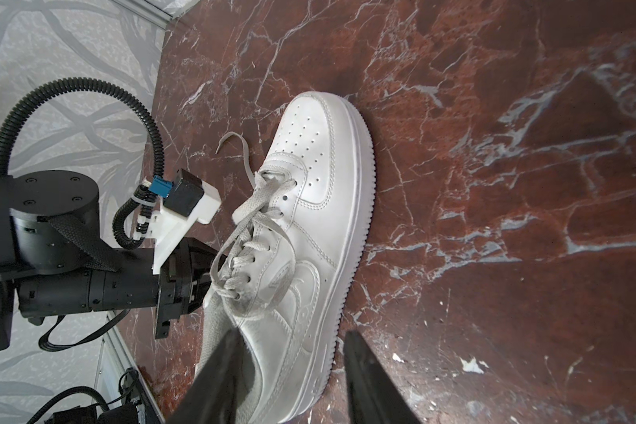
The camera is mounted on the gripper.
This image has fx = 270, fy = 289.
**Question:** fingers to the tongue at (247, 238) how far
**Answer:** roughly 12 centimeters

